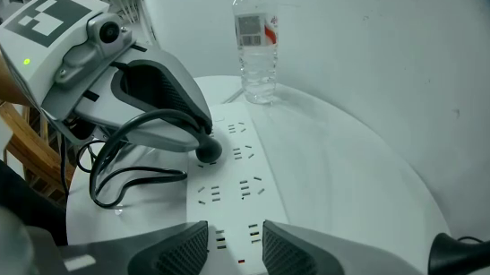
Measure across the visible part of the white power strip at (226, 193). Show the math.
Physical span ≈ 8.8 cm
Edge pixels: (187, 203), (274, 183)
Span in pixels = √((274 − 187)² + (203 − 183)²) = 89 px
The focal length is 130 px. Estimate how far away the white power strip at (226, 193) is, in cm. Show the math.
Distance from the camera = focal length × physical span ÷ span in pixels = 130 × 8.8 ÷ 89 = 12.9 cm
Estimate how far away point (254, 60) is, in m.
0.186
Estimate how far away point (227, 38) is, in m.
0.386
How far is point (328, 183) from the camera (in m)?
0.151
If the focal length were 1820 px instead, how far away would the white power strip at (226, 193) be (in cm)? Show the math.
Distance from the camera = focal length × physical span ÷ span in pixels = 1820 × 8.8 ÷ 89 = 180.0 cm
